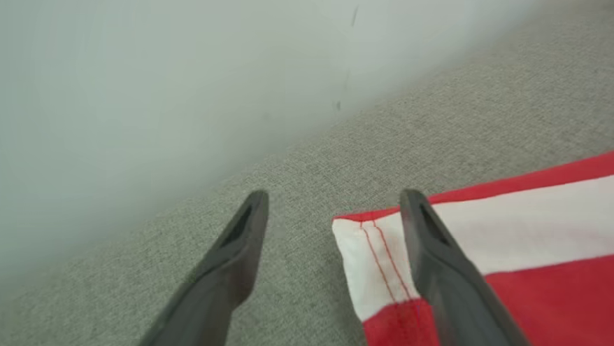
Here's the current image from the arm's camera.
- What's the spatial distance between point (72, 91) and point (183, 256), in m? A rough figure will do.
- 0.15 m
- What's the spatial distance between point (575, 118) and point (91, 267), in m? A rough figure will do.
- 0.27 m
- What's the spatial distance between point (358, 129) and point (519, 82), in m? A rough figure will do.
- 0.12 m
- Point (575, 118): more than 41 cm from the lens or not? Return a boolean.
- false
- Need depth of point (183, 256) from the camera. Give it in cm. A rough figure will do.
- 16 cm
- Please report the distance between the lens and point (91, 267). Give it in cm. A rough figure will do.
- 17 cm
